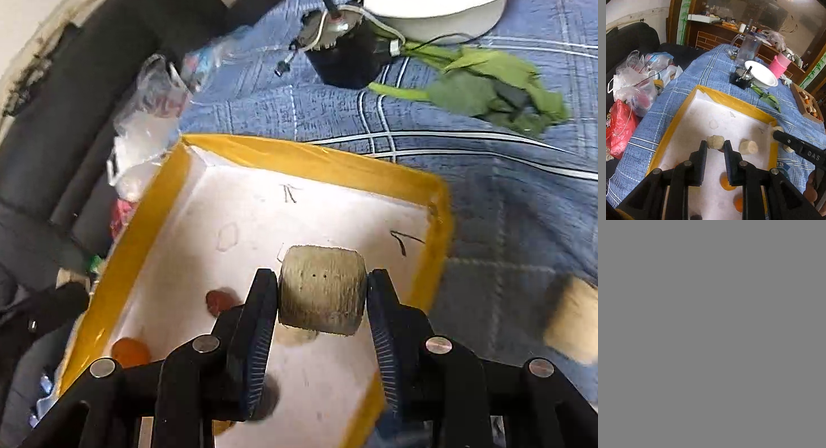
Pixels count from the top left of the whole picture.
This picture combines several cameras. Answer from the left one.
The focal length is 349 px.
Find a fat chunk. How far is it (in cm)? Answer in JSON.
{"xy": [322, 289], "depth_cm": 11.4}
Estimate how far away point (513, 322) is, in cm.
14.9
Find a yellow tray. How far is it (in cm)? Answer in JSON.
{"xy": [316, 155], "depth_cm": 21.3}
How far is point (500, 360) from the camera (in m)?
0.143
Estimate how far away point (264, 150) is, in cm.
24.2
